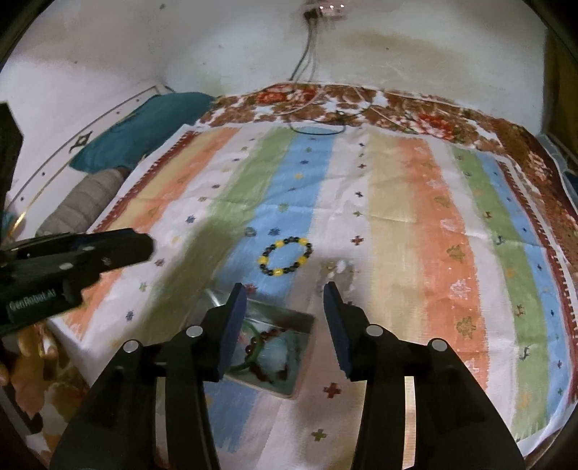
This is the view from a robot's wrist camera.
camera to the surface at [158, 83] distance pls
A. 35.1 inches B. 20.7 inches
A

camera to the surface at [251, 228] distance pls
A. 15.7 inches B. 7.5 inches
A

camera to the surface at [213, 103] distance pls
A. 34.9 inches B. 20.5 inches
A

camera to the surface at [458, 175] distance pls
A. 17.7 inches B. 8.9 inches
A

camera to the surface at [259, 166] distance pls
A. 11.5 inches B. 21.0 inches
B

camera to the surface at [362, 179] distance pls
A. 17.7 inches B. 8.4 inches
A

